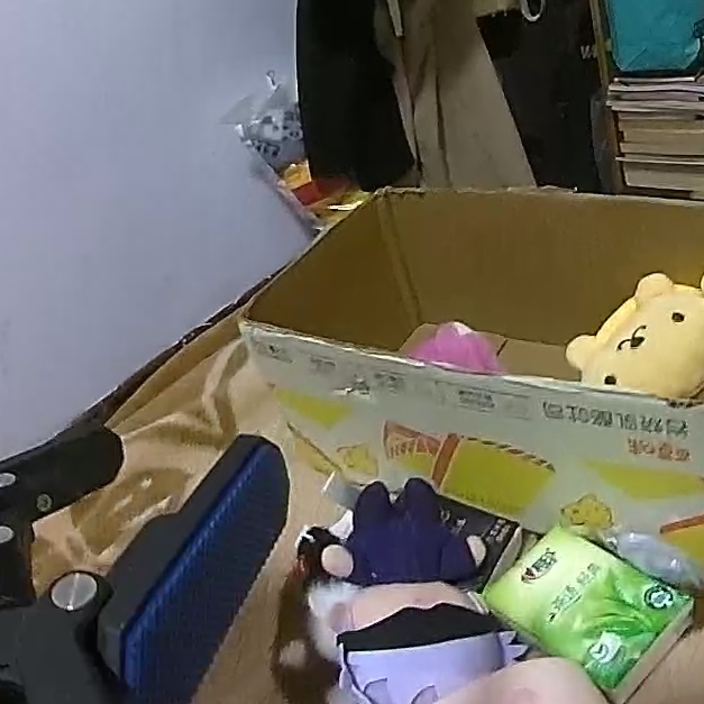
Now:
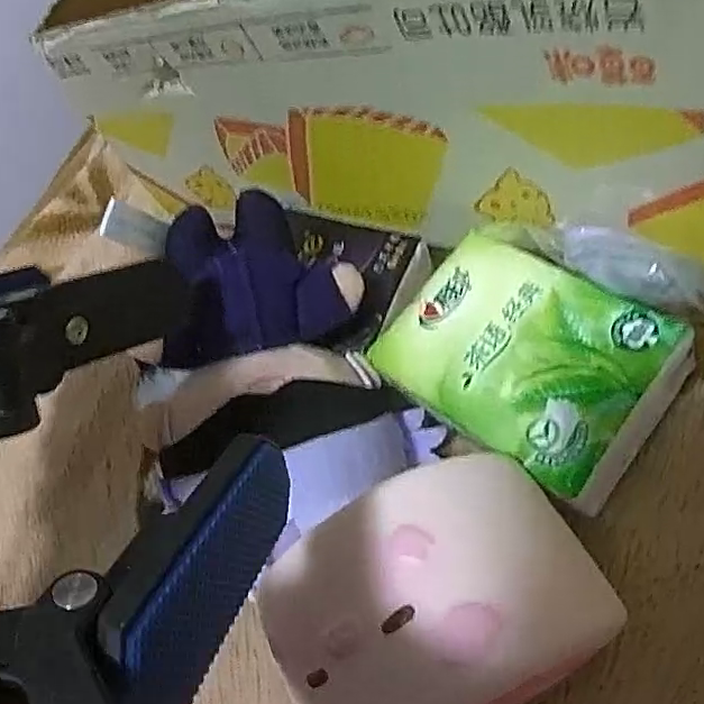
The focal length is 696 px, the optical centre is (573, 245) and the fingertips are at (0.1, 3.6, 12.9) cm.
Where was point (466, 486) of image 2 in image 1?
[558, 671]
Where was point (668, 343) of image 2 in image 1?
[678, 606]
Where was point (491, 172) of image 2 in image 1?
[577, 493]
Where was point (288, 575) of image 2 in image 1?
out of view
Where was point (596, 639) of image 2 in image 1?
out of view
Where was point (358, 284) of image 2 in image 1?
[482, 550]
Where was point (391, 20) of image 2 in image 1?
[540, 406]
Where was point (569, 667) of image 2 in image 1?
out of view
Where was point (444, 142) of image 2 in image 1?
[552, 472]
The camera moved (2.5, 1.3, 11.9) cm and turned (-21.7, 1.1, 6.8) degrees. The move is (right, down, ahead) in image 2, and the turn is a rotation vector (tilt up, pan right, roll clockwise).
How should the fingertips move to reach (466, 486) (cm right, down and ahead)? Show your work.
Match in image 1: (558, 671)
Lens distortion: too large to triangulate
Depth by eye ≈ 13.9 cm
Right of the camera ≈ -2.2 cm
Down from the camera ≈ 5.1 cm
Offset = (right, down, depth) - fingertips = (-2.2, 5.1, 13.9) - (0.1, 3.6, 12.9) = (-2.3, 1.5, 1.0) cm
Would the fingertips close on that exact spot? maybe
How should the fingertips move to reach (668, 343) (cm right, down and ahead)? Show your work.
Match in image 1: (678, 606)
Lens distortion: too large to triangulate
Depth by eye ≈ 17.3 cm
Right of the camera = (x - centre x) * depth / focal length = (668 - 573) * 17.3 / 696 = 2.4 cm
Down from the camera = (y - centre y) * depth / focal length = (343 - 245) * 17.3 / 696 = 2.4 cm
Offset = (right, down, depth) - fingertips = (2.4, 2.4, 17.3) - (0.1, 3.6, 12.9) = (2.3, -1.2, 4.4) cm
Would the fingertips close on that exact spot? no
